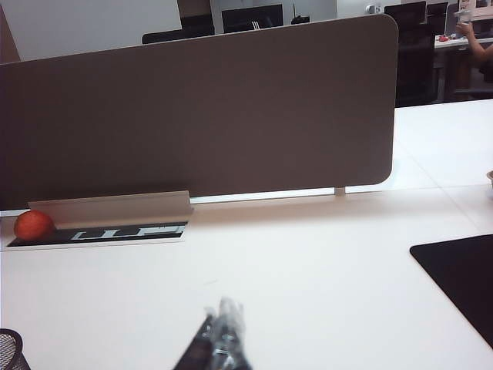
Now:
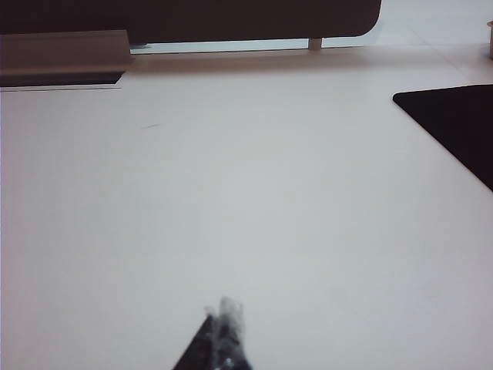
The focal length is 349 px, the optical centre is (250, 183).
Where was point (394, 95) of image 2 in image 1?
[411, 248]
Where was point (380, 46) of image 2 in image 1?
[396, 191]
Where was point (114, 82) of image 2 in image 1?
[179, 235]
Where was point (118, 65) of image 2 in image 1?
[182, 216]
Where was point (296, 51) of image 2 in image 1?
[325, 197]
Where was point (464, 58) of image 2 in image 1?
[472, 203]
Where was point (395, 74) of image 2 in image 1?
[411, 222]
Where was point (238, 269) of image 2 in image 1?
out of view
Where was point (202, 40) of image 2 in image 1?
[247, 193]
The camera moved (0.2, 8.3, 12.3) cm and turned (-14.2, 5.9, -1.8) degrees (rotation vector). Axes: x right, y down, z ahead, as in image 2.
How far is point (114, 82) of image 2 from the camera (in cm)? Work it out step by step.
Match in image 1: (179, 235)
Lens distortion: small
Corrected for the turn = (179, 235) rotated by (14.2, -5.9, 1.8) degrees = (141, 145)
Parallax in y = 145 - 82 = 63 px
Pixels from centre = 145 - 183 = -38 px
Depth = (focal length * move down - pixels from centre * move ahead) / parallax = (349 * 8.3 - (-38) * 12.3) / 63 = (2896.7 - (-467.4)) / 63 = 3364.1 / 63 = 53.4 cm
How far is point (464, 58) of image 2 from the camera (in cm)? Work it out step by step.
Match in image 1: (472, 203)
Lens distortion: small
Corrected for the turn = (472, 203) rotated by (14.2, -5.9, 1.8) degrees = (428, 123)
Parallax in y = 123 - 58 = 65 px
Pixels from centre = 123 - 183 = -60 px
Depth = (focal length * move down - pixels from centre * move ahead) / parallax = (349 * 8.3 - (-60) * 12.3) / 65 = (2896.7 - (-738)) / 65 = 3634.7 / 65 = 55.9 cm
